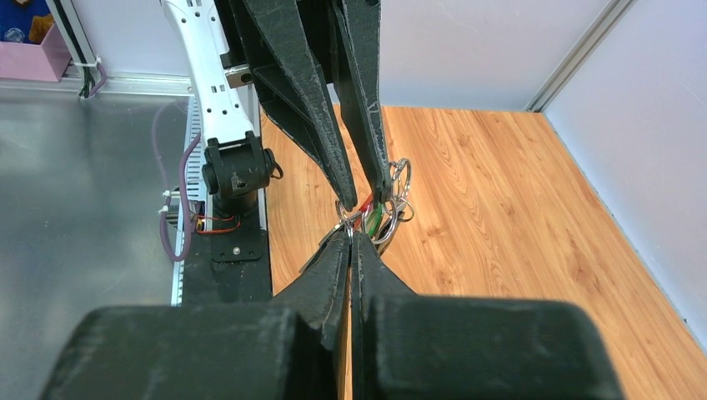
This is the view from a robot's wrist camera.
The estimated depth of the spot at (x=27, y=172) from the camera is 527 mm.
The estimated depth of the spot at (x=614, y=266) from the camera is 671 mm.
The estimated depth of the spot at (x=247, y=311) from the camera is 34 mm.
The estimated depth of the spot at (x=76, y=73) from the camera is 648 mm.
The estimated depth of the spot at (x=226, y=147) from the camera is 444 mm.
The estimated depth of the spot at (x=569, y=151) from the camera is 848 mm.
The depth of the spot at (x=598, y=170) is 797 mm.
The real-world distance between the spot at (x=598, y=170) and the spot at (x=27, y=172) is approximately 1073 mm.
